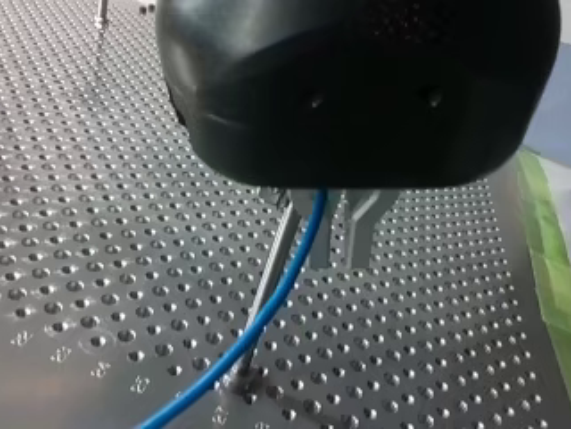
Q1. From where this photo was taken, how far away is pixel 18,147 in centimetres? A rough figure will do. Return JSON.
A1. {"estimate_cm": 40}

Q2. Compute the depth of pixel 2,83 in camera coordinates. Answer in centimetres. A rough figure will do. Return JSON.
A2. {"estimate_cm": 48}

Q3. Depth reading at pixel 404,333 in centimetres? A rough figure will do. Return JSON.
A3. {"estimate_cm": 34}

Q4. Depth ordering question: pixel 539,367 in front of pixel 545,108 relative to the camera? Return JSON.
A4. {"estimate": true}

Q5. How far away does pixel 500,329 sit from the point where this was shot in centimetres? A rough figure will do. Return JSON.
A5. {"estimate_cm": 37}

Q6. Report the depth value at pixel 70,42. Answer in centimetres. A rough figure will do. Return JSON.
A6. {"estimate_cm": 62}

